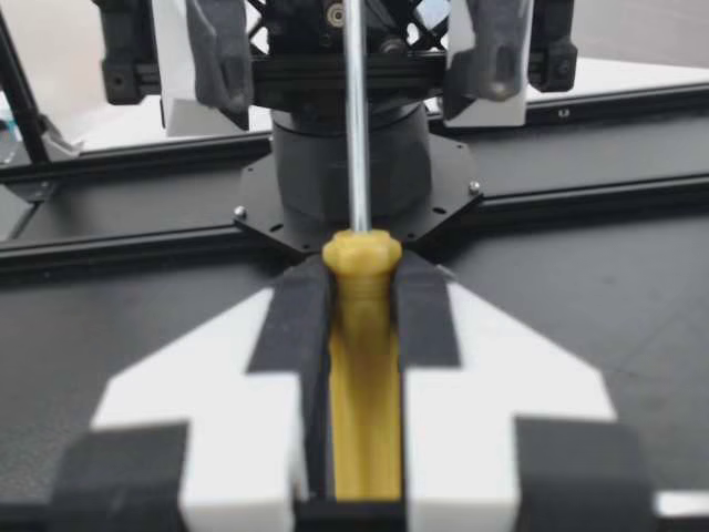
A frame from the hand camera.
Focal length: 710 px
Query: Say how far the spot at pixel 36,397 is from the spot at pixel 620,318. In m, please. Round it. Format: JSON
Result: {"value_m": 0.39}
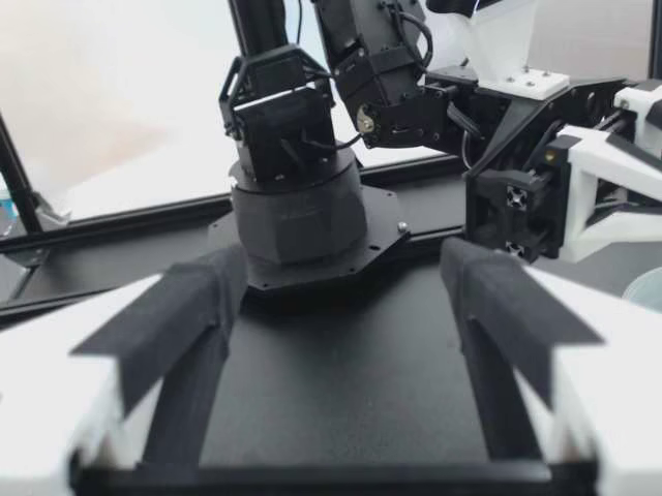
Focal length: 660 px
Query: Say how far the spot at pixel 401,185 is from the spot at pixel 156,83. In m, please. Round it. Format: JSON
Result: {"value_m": 0.31}
